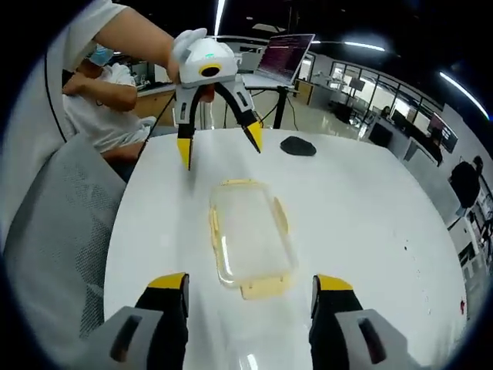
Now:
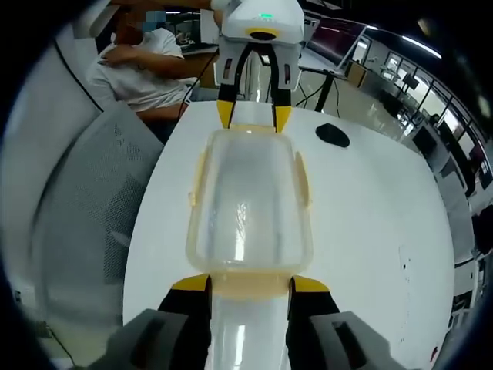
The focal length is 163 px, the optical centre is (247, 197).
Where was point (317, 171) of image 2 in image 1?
[292, 183]
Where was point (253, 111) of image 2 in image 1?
[211, 140]
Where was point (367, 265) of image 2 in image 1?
[370, 260]
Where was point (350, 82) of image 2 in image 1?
[299, 101]
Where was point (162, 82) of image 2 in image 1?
[120, 121]
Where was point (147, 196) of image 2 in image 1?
[116, 241]
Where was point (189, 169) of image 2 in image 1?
[156, 205]
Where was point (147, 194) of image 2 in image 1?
[115, 239]
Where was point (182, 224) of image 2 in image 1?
[160, 268]
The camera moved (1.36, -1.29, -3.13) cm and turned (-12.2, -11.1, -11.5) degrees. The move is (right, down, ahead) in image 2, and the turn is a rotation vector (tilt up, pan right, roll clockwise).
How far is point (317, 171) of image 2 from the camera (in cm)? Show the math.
Same point in image 1: (292, 183)
Lens distortion: too large to triangulate
Depth ≈ 32.8 cm
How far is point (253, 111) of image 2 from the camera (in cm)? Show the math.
Same point in image 1: (211, 140)
Lens distortion: too large to triangulate
Depth ≈ 42.3 cm
